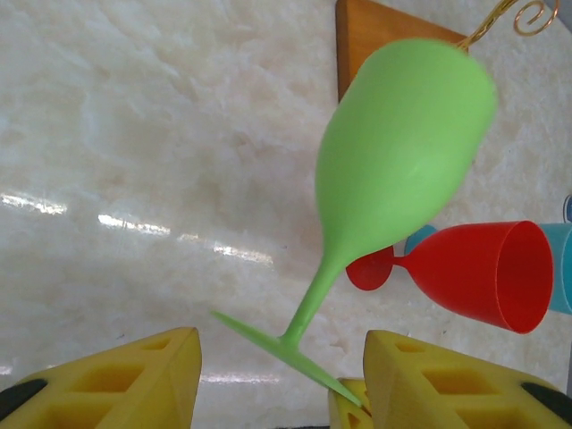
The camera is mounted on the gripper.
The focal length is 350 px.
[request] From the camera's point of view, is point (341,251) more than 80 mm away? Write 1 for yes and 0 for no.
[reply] 1
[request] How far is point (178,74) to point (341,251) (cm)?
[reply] roughly 22.3 cm
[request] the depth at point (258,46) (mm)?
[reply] roughly 335 mm
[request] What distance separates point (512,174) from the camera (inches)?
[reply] roughly 22.1 in
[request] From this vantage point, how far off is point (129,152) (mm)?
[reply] roughly 278 mm
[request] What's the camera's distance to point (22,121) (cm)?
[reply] roughly 24.3 cm
